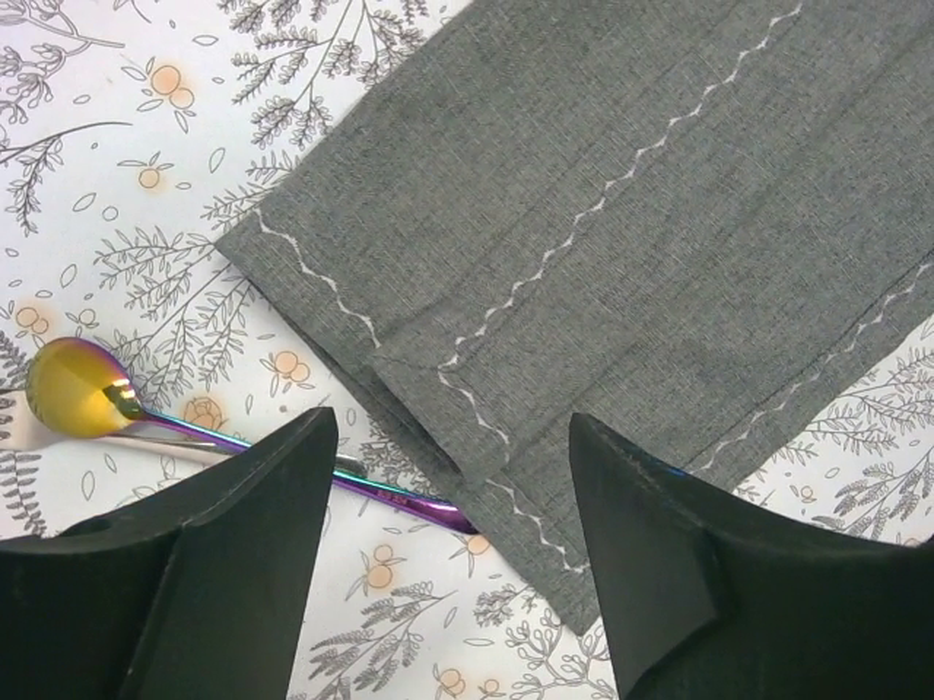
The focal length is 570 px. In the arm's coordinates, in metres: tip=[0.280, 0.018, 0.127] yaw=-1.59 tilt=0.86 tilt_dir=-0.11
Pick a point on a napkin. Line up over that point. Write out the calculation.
Napkin: pixel (639, 215)
Going straight down, the gripper lands at: (431, 396)
Gap right in the picture ~ 0.098 m
Gap up in the picture ~ 0.081 m
Picture right, in the arm's axes = (cos(yaw), sin(yaw)) = (cos(-1.59), sin(-1.59)) = (-0.019, -1.000)
Picture up, in the arm's axes = (-sin(yaw), cos(yaw)) = (1.000, -0.019)
Move = gap right * picture right + gap up * picture up = 0.098 * (-0.019, -1.000) + 0.081 * (1.000, -0.019) = (0.079, -0.100) m
New position = tip + move = (0.280, 0.018) + (0.079, -0.100) = (0.359, -0.082) m
Length of the move = sqrt(0.079**2 + (-0.100)**2) = 0.127 m
Lined up before moving (within 0.02 m)? 0.127 >= 0.02, so no
